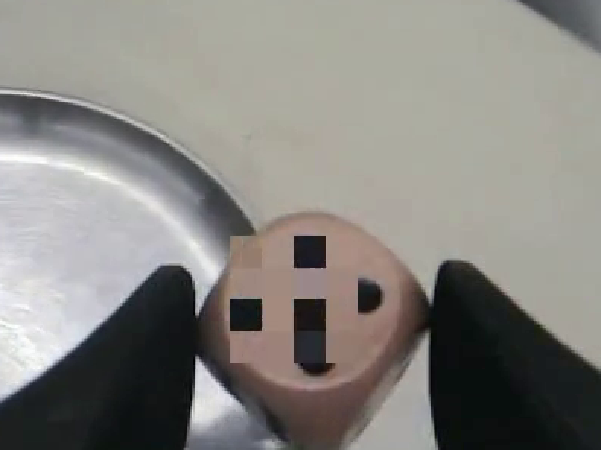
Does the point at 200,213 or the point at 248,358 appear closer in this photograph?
the point at 248,358

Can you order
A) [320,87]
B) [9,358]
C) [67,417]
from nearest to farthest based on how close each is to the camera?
[67,417], [9,358], [320,87]

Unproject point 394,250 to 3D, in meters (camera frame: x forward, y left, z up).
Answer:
(0.336, -0.042, -0.011)

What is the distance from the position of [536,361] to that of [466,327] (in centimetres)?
1.1

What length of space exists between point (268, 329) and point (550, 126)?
291 mm

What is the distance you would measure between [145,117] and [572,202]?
0.668 feet

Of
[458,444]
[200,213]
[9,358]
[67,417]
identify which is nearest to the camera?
[67,417]

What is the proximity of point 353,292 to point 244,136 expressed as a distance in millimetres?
226

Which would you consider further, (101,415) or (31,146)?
(31,146)

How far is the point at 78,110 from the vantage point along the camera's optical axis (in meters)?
0.31

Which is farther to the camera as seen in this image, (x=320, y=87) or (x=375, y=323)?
(x=320, y=87)

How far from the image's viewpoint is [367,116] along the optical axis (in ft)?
1.15

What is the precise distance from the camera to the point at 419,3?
1.231 feet

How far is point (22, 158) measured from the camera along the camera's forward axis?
308mm

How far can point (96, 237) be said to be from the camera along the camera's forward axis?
1.009 feet

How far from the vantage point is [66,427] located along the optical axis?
0.229 ft

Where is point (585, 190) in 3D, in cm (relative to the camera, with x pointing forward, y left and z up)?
(36.3, -13.6, 1.7)

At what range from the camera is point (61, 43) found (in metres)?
0.33

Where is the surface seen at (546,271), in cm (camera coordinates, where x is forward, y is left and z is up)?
(34.8, -11.2, -2.0)

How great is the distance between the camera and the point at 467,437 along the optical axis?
95 mm

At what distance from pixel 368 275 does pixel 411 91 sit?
0.26 metres

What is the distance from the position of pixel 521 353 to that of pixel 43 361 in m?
0.24

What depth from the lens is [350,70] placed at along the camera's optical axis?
14.02 inches
